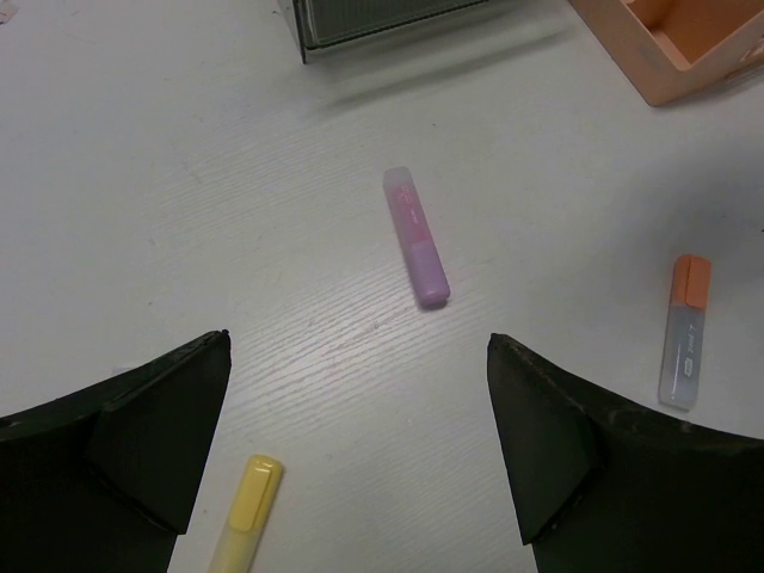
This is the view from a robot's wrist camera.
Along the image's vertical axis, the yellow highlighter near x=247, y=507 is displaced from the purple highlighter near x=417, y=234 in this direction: down.
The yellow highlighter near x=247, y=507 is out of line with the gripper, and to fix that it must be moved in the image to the right.
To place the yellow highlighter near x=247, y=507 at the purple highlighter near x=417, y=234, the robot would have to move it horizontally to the right in the image.
